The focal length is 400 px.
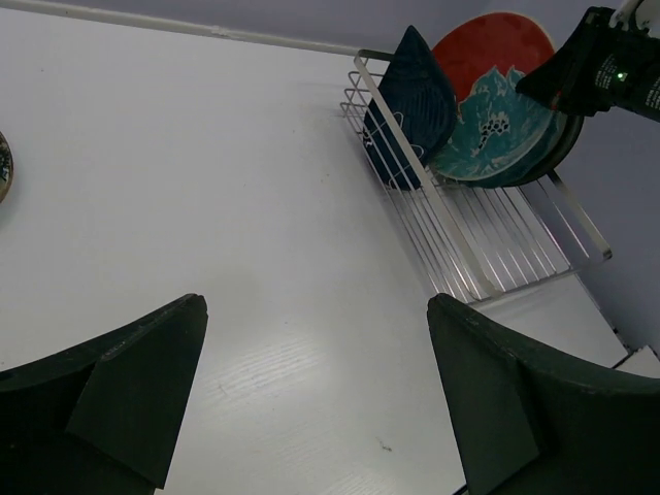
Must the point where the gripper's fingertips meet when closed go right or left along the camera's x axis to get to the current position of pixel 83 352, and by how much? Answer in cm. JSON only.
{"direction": "left", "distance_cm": 5.0}

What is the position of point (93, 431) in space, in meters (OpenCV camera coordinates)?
(-0.048, 0.036, 0.080)

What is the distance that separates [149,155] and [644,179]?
0.777 m

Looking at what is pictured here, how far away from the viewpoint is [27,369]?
7.9cm

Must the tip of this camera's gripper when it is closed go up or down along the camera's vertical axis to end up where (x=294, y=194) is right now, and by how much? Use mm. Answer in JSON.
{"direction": "up", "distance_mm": 93}

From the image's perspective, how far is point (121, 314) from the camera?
1.190ft

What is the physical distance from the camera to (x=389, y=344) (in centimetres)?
47.6

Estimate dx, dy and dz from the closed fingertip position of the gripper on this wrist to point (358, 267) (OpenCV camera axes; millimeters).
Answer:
(38, 2, 365)

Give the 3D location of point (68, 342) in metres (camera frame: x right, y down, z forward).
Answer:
(-0.221, 0.075, 0.333)

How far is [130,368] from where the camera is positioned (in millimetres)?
94

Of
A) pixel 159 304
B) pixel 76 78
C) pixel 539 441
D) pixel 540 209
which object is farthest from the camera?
pixel 540 209

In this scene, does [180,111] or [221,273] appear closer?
[221,273]

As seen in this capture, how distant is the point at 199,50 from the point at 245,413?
50.8 centimetres

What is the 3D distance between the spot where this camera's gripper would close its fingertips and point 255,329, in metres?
0.280

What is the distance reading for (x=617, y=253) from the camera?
73.5 centimetres

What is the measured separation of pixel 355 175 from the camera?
0.598m

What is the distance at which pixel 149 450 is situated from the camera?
0.104m

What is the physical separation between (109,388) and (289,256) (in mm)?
390

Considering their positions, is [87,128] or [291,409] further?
[87,128]

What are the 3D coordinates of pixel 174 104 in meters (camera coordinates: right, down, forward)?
(-0.203, -0.190, 0.513)

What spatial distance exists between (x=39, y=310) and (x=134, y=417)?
0.310 m

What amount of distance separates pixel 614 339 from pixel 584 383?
0.776 metres

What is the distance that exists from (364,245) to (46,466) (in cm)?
48.0

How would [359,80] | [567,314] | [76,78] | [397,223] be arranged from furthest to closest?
[359,80]
[567,314]
[397,223]
[76,78]

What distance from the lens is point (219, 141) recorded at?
20.28 inches

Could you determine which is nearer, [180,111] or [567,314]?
[180,111]

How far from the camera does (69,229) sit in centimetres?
37.9
